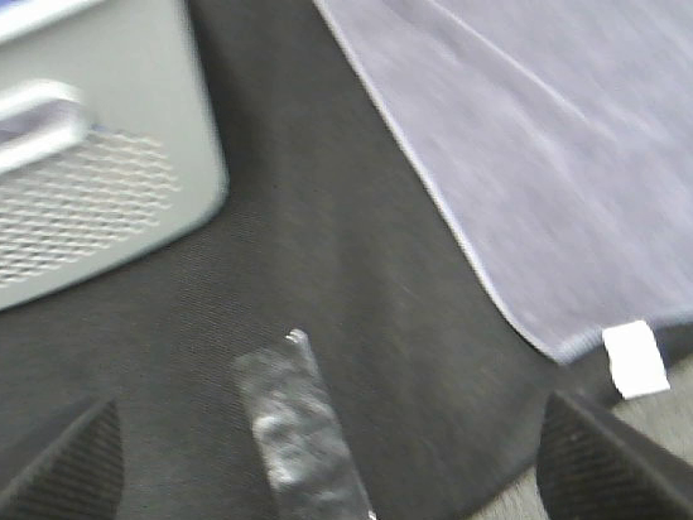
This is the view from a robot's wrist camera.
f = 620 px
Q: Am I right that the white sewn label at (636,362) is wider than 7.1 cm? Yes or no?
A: no
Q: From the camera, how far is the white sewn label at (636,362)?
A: That's 35.0 cm.
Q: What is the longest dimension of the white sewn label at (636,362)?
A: Around 4.0 cm long.
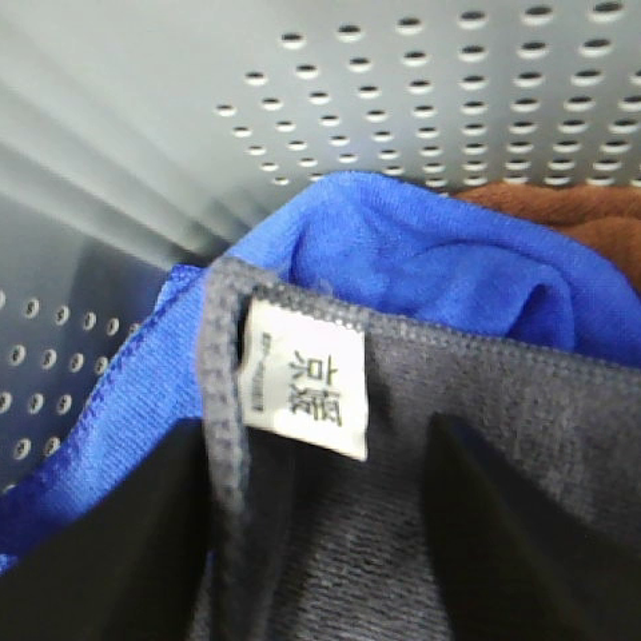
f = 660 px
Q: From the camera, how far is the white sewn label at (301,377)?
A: That's 12.4 cm.
